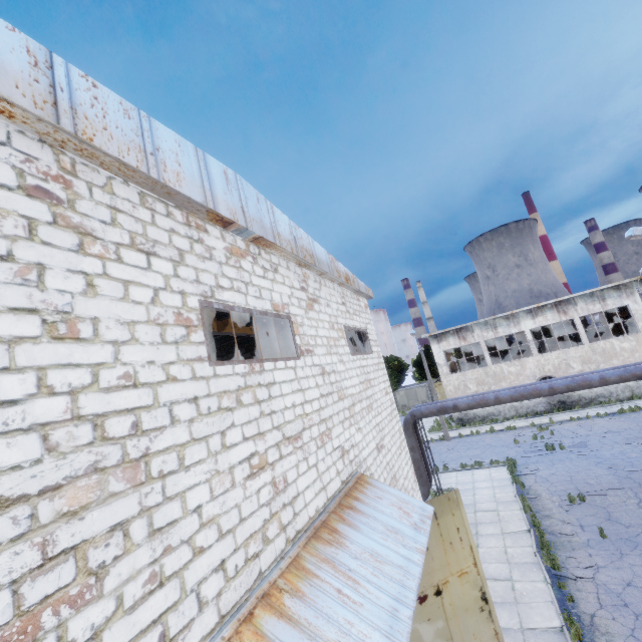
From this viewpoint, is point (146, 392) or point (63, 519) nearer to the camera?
point (63, 519)

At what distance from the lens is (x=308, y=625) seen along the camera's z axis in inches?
155

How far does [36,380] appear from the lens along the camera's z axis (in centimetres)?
279

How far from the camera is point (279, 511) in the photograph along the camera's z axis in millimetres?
5117

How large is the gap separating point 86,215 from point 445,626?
429 inches

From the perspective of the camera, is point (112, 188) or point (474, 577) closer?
point (112, 188)

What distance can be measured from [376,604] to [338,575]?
625 millimetres

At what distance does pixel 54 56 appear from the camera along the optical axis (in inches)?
139

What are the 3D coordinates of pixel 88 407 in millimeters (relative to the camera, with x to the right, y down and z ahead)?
(-2237, 836, 3092)

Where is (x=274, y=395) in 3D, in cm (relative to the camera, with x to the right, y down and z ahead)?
(-86, 138, 594)

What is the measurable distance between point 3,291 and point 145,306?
1.36m

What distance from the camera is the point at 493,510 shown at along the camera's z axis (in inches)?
605

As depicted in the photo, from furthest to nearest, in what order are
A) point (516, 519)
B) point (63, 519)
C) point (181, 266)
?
point (516, 519) > point (181, 266) > point (63, 519)

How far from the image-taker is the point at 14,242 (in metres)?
2.94

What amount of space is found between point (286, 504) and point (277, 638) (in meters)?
1.75

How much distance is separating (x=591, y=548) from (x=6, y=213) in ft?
57.2

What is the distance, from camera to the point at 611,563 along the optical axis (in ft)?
34.1

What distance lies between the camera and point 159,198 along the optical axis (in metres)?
4.79

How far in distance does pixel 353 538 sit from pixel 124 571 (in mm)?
3953

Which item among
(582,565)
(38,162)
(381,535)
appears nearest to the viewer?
(38,162)

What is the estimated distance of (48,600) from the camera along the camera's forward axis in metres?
2.45

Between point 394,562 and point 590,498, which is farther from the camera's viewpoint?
point 590,498

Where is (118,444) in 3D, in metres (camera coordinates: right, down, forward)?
(-2.04, 1.25, 3.24)
